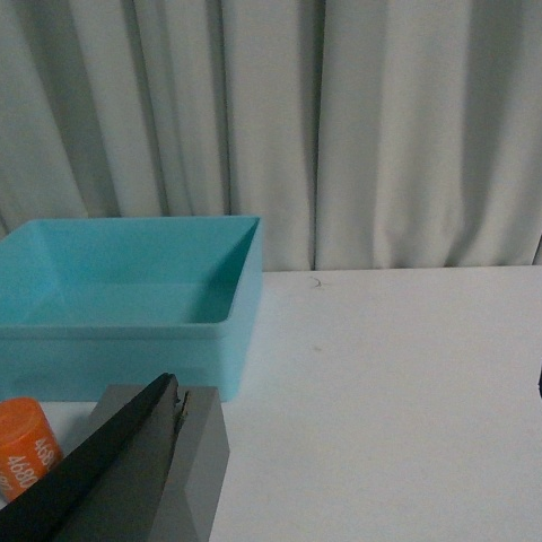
Operator: distance left right from fingers to the orange cylinder?
1: left: 218 millimeters
2: right: 218 millimeters
Robot: 1: left: 218 millimeters
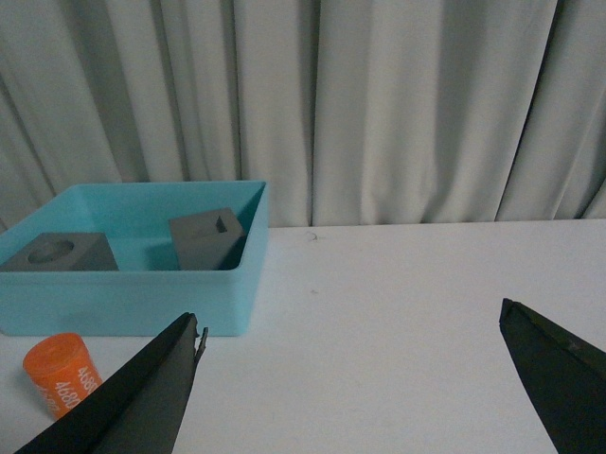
Operator: distance left right from fingers to the orange cylinder?
1: right: 218 millimeters
2: left: 218 millimeters
Robot: 2: left: 218 millimeters
